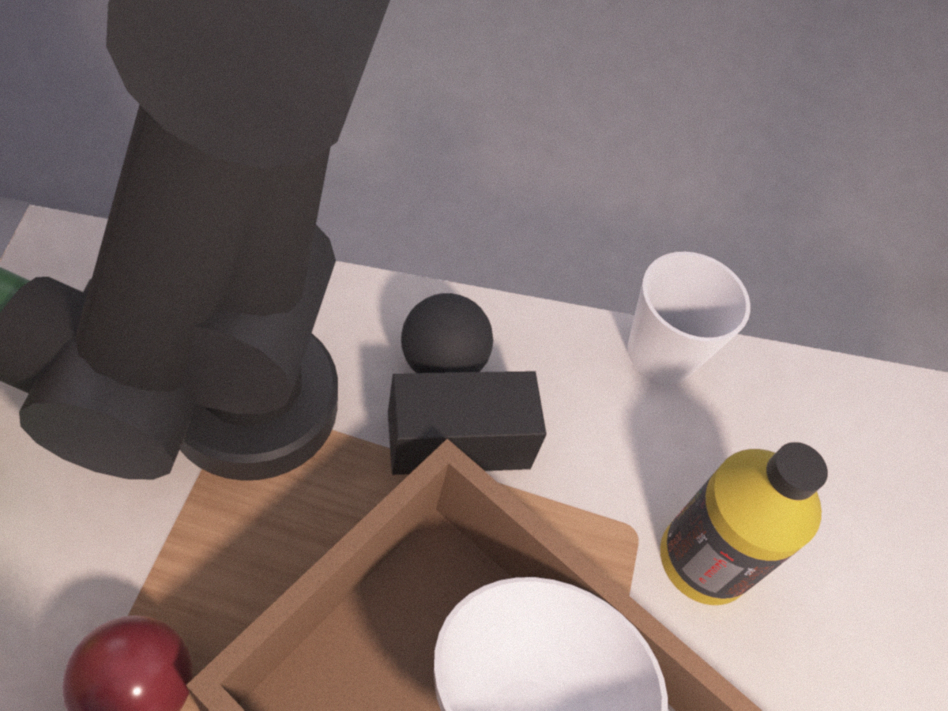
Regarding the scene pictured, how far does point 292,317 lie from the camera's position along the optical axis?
19.53 inches

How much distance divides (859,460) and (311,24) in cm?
55.0

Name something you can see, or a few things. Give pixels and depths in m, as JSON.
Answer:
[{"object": "box", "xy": [466, 418], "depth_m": 0.583}, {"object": "cup", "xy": [689, 308], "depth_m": 0.696}]

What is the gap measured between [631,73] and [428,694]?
2127mm

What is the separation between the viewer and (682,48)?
2473mm

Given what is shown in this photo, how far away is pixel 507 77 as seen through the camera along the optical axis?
2301 mm

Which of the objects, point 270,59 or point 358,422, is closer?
point 270,59

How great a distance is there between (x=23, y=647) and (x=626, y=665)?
35.0 cm

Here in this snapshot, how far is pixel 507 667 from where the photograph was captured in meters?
0.50

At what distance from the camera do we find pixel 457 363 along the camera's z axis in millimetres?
614

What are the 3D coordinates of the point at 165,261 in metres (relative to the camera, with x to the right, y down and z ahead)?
(-0.144, -0.044, 0.414)

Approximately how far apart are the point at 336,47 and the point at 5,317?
309mm

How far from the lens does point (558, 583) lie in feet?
1.66

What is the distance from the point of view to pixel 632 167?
7.178ft

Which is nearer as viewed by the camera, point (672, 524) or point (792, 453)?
point (792, 453)

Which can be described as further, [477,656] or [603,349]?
[603,349]

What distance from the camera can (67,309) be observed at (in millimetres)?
515

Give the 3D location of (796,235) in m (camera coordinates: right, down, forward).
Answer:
(0.778, -0.290, 2.144)
